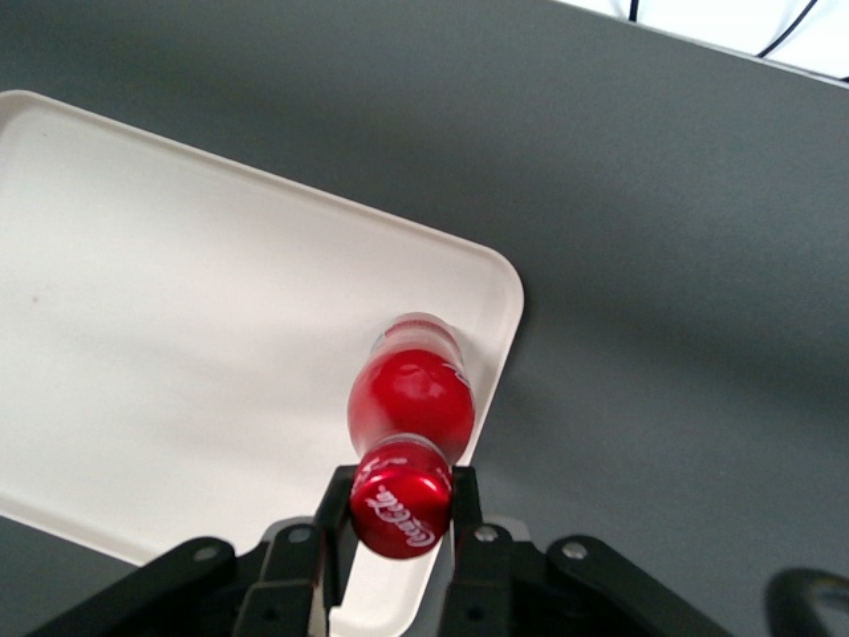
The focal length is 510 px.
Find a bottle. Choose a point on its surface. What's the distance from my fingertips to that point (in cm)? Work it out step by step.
Where the fingertips would meet: pixel (398, 494), depth: about 15.5 cm
Bottle: pixel (411, 404), depth: about 17.1 cm
Forward = object depth - fingertip depth = 17.1 - 15.5 = 1.6 cm
Right of the fingertips: about 0.3 cm
Down from the fingertips: about -2.5 cm
Straight-line distance = sqrt(forward^2 + right^2 + down^2) = sqrt(1.6^2 + 0.3^2 + (-2.5)^2) = 3.0 cm
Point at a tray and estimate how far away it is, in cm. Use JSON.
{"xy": [195, 299], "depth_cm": 33.8}
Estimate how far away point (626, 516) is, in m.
0.330
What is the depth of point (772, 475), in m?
0.328
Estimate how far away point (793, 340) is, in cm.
32.9
